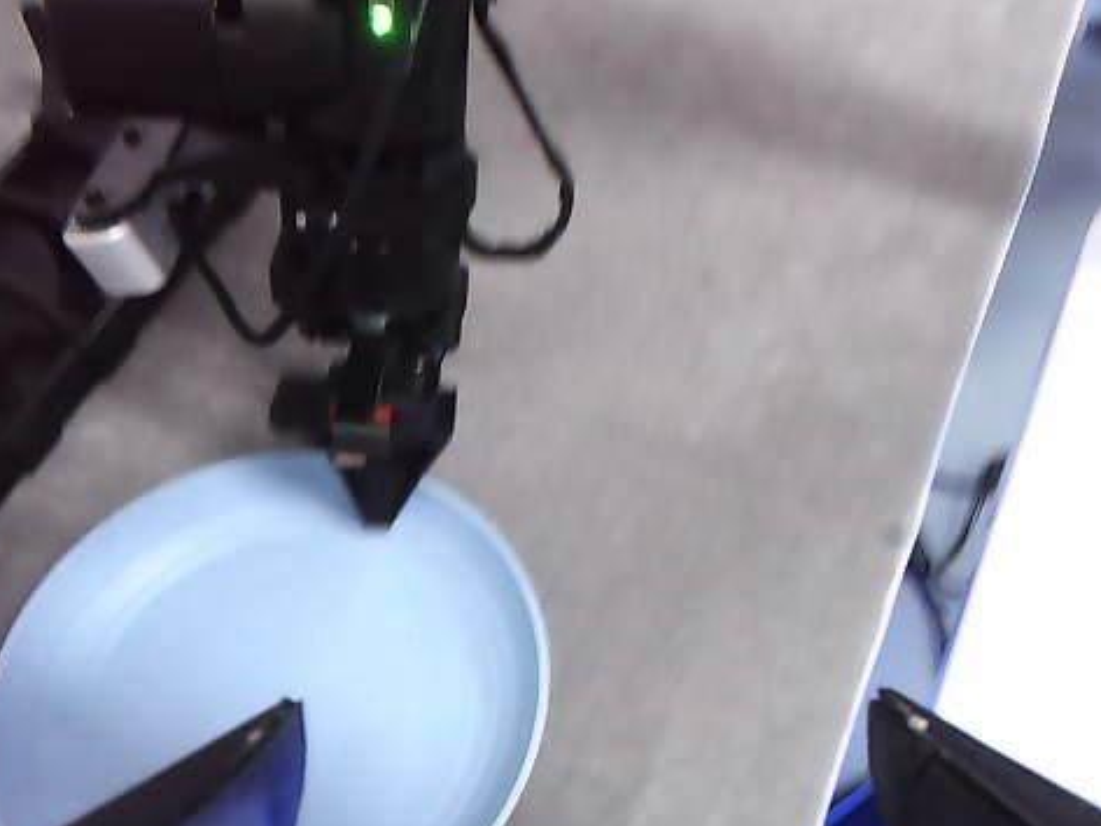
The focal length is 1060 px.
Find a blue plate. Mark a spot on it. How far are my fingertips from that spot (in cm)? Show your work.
Where the fingertips would meet: at (588, 730), depth ~ 13.3 cm
Blue plate: at (236, 591), depth ~ 42.3 cm
Ahead = object depth - fingertip depth = 42.3 - 13.3 = 29.0 cm
Right of the fingertips ~ -14.0 cm
Down from the fingertips ~ 0.3 cm
Total distance = sqrt(ahead**2 + right**2 + down**2) = sqrt(29.0**2 + (-14.0)**2 + 0.3**2) = 32.2 cm
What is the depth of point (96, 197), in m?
0.378
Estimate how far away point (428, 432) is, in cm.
41.1
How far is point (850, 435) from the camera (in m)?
0.471
